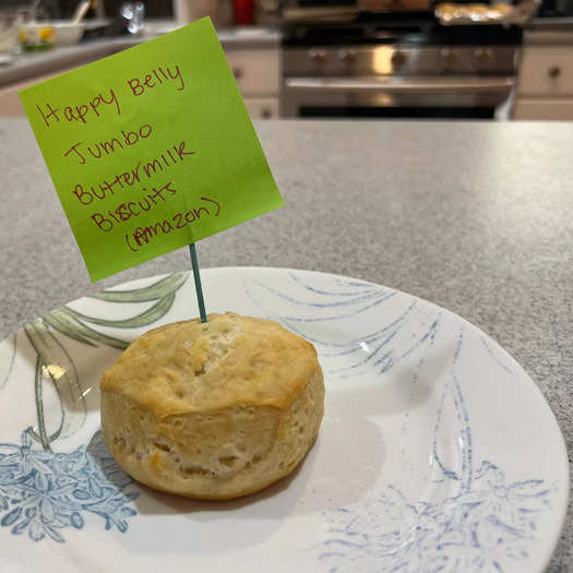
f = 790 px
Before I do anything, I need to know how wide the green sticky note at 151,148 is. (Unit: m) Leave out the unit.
0.07
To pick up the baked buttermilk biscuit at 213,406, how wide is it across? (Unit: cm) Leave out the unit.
8
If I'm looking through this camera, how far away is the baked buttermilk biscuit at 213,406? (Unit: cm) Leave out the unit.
28
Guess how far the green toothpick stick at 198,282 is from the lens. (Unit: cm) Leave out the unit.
30
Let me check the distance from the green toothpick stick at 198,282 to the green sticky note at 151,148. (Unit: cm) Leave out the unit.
5
